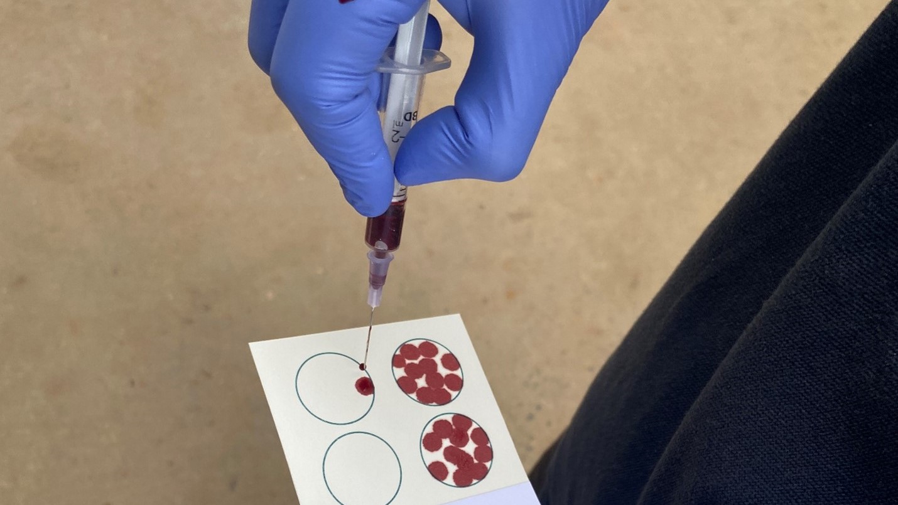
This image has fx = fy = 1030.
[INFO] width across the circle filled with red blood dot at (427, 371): 2.3 cm
